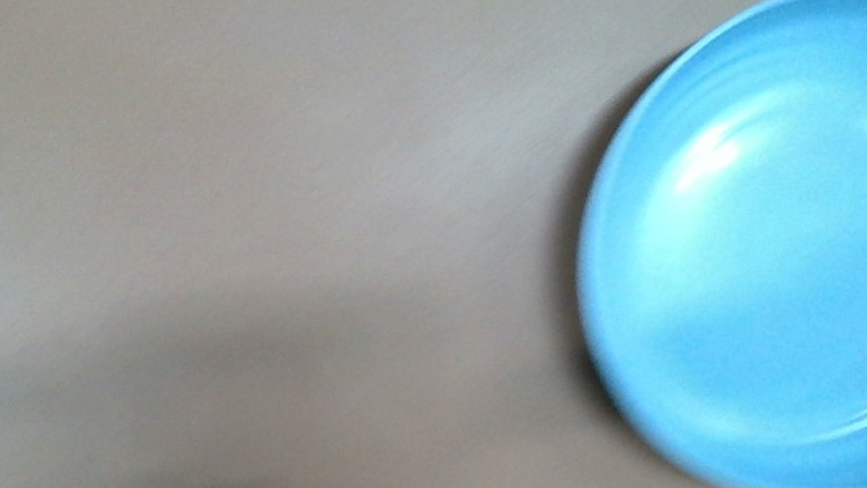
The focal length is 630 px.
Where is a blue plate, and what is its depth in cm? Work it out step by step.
Location: (727, 254)
Opposite edges: (725, 25), (725, 487)
Span in pixels = 487 − 25 = 462 px
Real span ≈ 17.9 cm
Depth = focal length × real span ÷ span in pixels = 630 × 17.9 ÷ 462 = 24.4 cm
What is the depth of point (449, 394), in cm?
27.3
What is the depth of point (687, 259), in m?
0.259
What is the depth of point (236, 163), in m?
0.259
